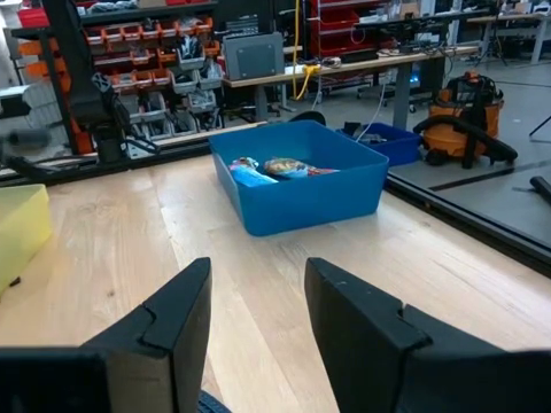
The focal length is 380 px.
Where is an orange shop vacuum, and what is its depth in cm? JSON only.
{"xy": [459, 127], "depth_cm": 233.5}
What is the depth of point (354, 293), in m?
0.081
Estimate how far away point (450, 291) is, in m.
0.325
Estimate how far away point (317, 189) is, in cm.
43.1
